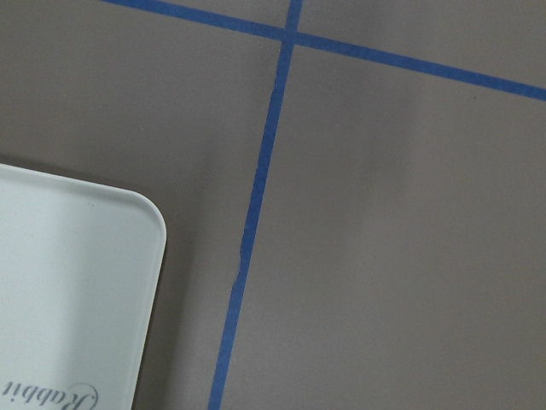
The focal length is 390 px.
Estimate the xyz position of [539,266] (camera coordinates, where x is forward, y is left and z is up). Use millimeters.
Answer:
(342, -232, -55)

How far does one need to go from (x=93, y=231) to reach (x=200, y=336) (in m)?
0.12

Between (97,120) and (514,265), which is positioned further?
(514,265)

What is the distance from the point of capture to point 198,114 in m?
0.32

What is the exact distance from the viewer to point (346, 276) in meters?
0.33

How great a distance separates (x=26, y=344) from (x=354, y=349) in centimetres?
26.8

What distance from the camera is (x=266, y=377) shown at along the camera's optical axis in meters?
0.33

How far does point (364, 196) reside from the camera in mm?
331

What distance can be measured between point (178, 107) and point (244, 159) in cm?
6.8

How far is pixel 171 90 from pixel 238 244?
137 mm

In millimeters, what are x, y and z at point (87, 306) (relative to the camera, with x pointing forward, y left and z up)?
(317, 150, -83)

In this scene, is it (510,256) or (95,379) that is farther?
(510,256)

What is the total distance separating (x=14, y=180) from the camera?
310mm

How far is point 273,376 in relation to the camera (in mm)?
330

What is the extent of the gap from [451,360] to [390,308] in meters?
0.07

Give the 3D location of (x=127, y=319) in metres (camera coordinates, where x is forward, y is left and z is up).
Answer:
(0.319, 0.118, -0.093)

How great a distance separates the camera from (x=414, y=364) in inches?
13.27

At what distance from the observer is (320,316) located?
0.33 m

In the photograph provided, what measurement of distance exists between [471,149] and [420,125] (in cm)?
4.9

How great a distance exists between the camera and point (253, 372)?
0.33 metres
